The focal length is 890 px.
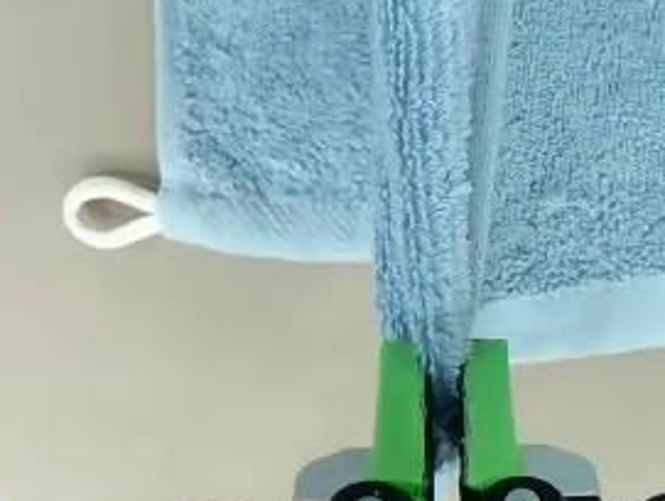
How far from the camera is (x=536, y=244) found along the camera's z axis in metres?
0.233

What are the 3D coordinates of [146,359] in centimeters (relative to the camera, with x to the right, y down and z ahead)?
(-6.1, 3.6, 28.4)

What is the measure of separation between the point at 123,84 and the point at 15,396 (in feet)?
0.421

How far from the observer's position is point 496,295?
242 mm

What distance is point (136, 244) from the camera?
26.4 cm

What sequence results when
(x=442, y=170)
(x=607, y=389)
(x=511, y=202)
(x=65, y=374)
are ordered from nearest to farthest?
(x=442, y=170)
(x=511, y=202)
(x=607, y=389)
(x=65, y=374)

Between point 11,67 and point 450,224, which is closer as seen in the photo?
point 450,224

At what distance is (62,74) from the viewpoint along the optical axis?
24.2 centimetres

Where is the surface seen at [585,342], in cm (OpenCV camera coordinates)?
(7.2, 2.7, 25.0)

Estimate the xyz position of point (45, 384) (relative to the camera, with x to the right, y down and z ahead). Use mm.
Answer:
(-100, 47, 298)

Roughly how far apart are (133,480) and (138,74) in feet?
0.493

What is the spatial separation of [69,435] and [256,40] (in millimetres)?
163

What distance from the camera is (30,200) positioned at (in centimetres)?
26.3

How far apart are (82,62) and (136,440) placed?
133 mm

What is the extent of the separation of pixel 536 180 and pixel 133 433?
165mm

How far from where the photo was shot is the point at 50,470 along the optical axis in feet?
1.042

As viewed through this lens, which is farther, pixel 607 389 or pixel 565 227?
pixel 607 389

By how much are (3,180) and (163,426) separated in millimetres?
97

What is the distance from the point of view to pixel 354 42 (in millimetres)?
223

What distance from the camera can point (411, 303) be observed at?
15.2 cm

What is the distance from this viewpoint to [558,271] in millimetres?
237

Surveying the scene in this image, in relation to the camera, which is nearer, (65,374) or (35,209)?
(35,209)

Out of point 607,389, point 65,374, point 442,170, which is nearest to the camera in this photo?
point 442,170
